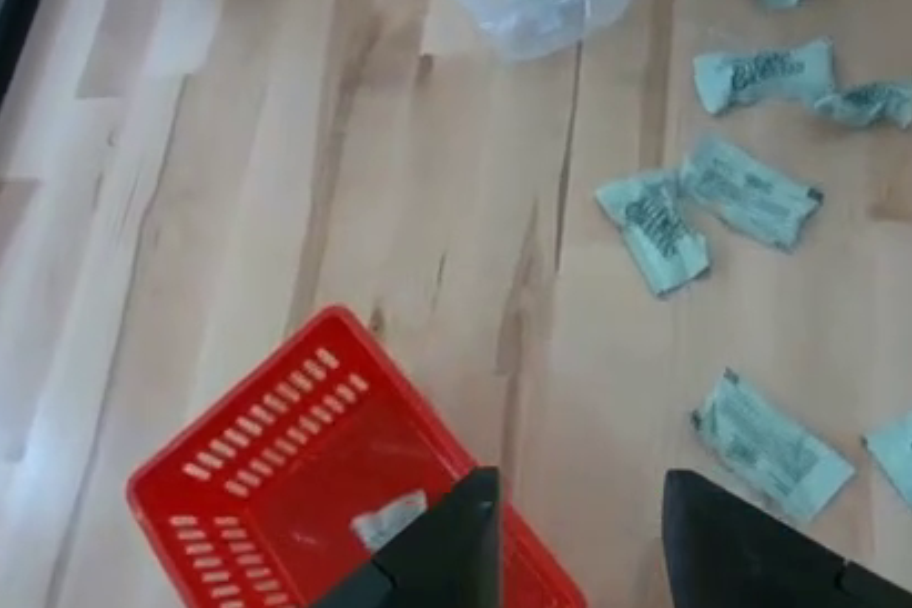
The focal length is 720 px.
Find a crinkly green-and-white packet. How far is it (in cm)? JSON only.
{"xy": [742, 78], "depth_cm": 33.0}
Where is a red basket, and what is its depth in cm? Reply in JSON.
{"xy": [322, 438], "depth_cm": 32.1}
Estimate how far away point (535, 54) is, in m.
0.361
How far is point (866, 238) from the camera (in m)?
0.301
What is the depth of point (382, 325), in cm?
33.8
